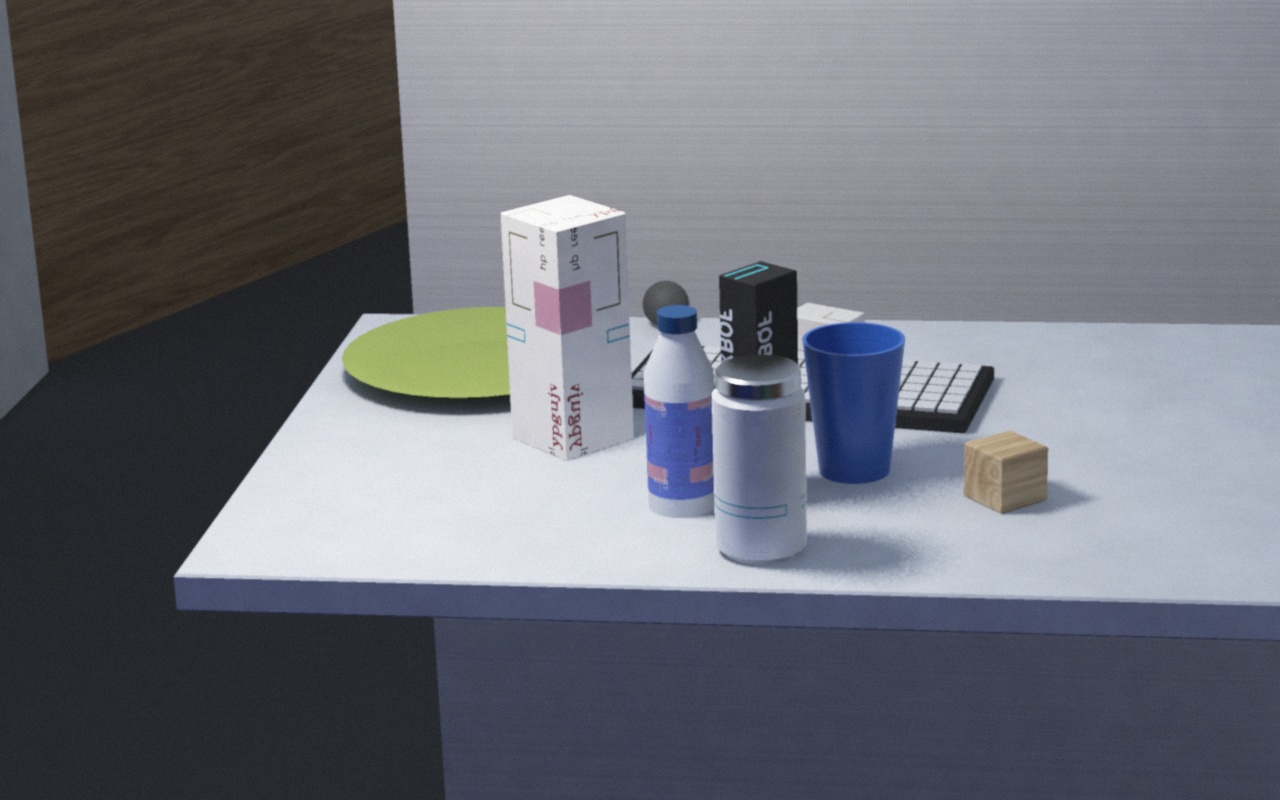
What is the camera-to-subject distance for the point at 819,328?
2107 mm

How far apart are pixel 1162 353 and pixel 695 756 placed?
2.696 ft

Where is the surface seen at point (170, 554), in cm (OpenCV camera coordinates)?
(-75.0, 24.7, 429.3)

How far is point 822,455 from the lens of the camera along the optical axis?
6.884 ft

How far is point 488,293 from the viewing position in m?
2.773

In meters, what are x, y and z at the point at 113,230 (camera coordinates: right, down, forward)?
(-1.032, -0.332, 5.268)

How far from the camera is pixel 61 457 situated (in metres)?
4.712

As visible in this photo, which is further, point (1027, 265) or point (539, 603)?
point (1027, 265)

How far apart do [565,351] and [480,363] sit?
259 millimetres

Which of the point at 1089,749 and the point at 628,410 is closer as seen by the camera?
the point at 628,410

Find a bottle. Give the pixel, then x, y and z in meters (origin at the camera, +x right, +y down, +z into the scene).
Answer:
(679, 418), at (0.030, 0.014, 2.012)

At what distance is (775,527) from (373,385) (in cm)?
48.5

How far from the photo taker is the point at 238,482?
457.4 centimetres

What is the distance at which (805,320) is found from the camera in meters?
2.376

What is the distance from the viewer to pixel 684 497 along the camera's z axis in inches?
80.09

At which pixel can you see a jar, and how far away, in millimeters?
[759,459], 1920 millimeters

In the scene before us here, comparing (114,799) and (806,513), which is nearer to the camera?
(806,513)

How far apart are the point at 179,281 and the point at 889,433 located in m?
3.554

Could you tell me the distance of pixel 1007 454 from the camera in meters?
2.019
